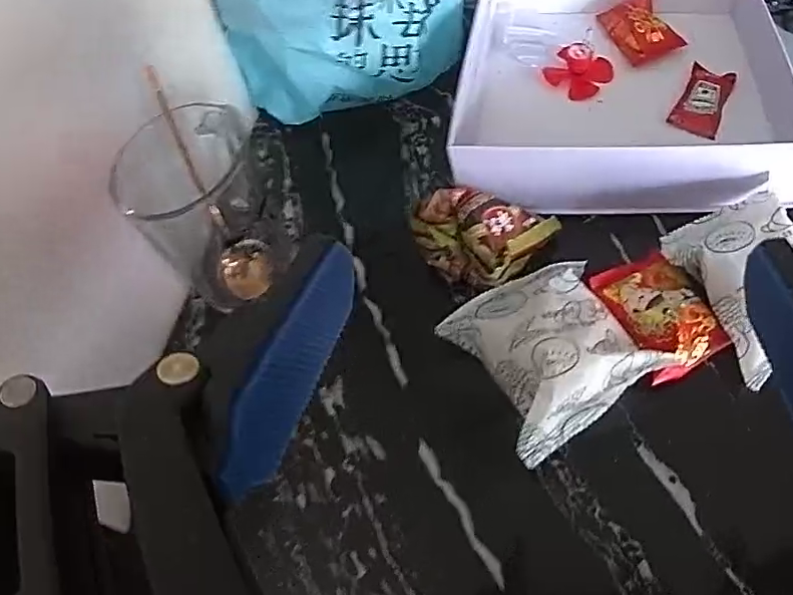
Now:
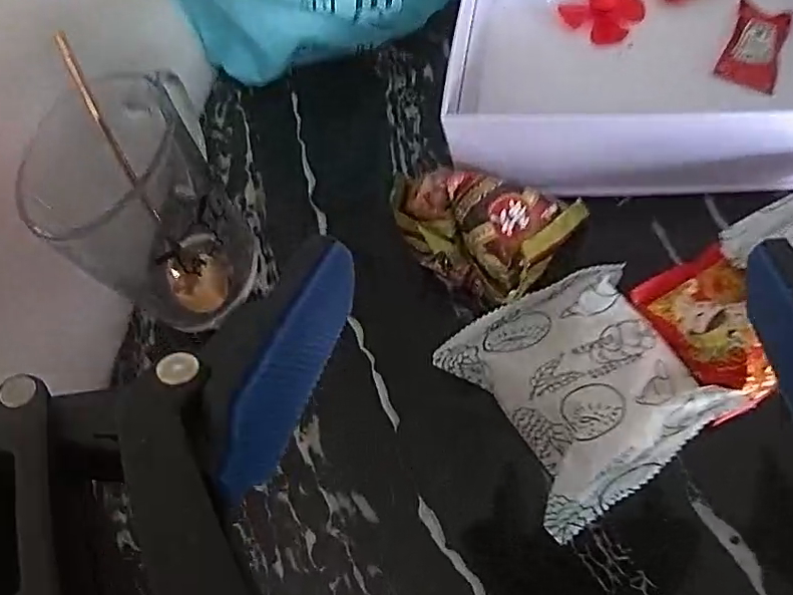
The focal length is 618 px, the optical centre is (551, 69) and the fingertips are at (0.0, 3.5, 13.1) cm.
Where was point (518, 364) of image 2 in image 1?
[501, 326]
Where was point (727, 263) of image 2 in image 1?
[666, 261]
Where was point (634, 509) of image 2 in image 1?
[589, 450]
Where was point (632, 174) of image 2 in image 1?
[596, 196]
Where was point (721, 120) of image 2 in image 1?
[669, 154]
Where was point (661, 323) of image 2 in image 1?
[611, 304]
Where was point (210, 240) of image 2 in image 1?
[256, 244]
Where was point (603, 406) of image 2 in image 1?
[562, 352]
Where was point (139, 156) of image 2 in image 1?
[208, 170]
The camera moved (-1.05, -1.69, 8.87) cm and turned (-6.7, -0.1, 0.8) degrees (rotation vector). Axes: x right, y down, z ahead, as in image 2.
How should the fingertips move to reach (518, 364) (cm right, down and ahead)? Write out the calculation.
In image 1: (501, 326)
Lens distortion: significant, but it mostly cancels in the depth
Without the rotation = (501, 326) rotated by (6.7, 0.1, -0.8) degrees = (507, 245)
Parallax in y = 245 - 364 = -119 px
Pixels from centre = 245 - 69 = 176 px
Depth = (focal length · move down - pixels from centre · move ahead) / parallax = (618 · (-1.69) - 176 · 8.87) / (-119) = (-1044.42 - 1561.12) / (-119) = -2605.54 / (-119) = 21.9 cm
Right of the camera ≈ -1.2 cm
Down from the camera ≈ 11.4 cm
From the fingertips = (right, down, depth) - fingertips = (-1.2, 11.4, 21.9) - (0.0, 3.5, 13.1) = (-1.2, 7.9, 8.8) cm
Between the fingers? no
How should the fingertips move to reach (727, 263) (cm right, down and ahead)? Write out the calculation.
In image 1: (666, 261)
Lens distortion: significant, but it mostly cancels in the depth
Without the rotation = (666, 261) rotated by (6.7, 0.1, -0.8) degrees = (666, 183)
Parallax in y = 183 - 263 = -80 px
Pixels from centre = 183 - 69 = 114 px
Depth = (focal length · move down - pixels from centre · move ahead) / parallax = (618 · (-1.69) - 114 · 8.87) / (-80) = (-1044.42 - 1011.18) / (-80) = -2055.6 / (-80) = 25.7 cm
Right of the camera ≈ 7.8 cm
Down from the camera ≈ 8.6 cm
From the fingertips = (right, down, depth) - fingertips = (7.8, 8.6, 25.7) - (0.0, 3.5, 13.1) = (7.8, 5.1, 12.6) cm
Between the fingers? no
